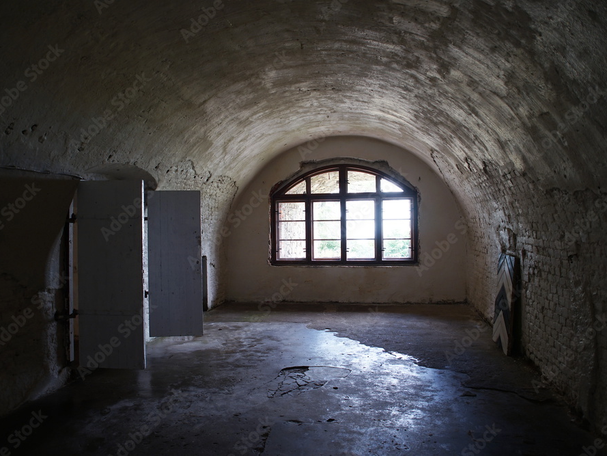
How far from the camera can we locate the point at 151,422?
3569 mm

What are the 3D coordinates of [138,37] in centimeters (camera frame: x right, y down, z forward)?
(-121, -140, 339)

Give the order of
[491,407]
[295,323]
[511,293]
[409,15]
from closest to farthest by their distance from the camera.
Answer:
[409,15] < [491,407] < [511,293] < [295,323]

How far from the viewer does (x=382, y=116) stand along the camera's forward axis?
6.63 meters

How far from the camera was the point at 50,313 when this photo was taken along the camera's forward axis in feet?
13.6

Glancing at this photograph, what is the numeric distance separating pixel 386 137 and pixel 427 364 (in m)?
4.24

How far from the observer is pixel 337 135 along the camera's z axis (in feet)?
28.3

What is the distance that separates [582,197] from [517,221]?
174 centimetres

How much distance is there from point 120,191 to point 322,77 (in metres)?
2.49

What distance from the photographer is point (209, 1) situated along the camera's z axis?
3.16m

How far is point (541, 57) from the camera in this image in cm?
282

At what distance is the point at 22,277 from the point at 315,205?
6.18m

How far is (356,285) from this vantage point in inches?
340

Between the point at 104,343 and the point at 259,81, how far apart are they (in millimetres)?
3112

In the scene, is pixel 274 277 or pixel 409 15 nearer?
pixel 409 15

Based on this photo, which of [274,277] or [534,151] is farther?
[274,277]

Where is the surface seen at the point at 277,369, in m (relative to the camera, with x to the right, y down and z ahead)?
(-0.27, 1.47, 4.84)

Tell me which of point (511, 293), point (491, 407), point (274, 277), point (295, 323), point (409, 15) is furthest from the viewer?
point (274, 277)

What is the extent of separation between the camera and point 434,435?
132 inches

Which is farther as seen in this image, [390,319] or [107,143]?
[390,319]

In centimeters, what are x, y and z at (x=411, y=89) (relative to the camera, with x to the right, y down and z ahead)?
(113, -145, 493)

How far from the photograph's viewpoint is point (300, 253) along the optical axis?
30.0ft

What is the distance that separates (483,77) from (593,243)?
1471 mm
